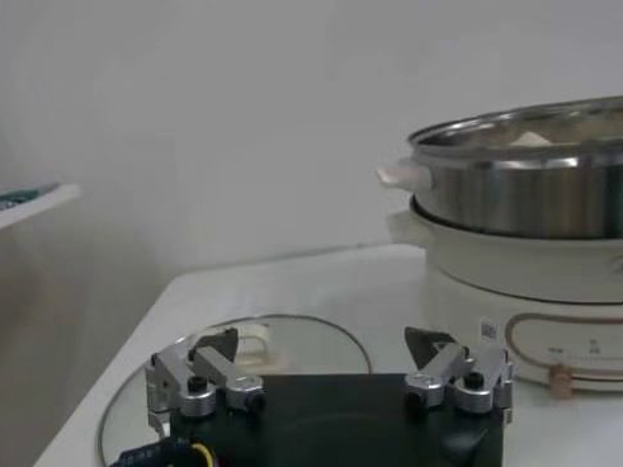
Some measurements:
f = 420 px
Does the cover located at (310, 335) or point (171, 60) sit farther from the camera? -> point (171, 60)
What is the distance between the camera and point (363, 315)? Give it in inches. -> 21 inches
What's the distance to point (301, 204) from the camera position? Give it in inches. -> 30 inches
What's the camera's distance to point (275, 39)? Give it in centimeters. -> 68 centimeters
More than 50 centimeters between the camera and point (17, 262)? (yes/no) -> yes
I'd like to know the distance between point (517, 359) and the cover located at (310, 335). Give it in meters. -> 0.23 meters
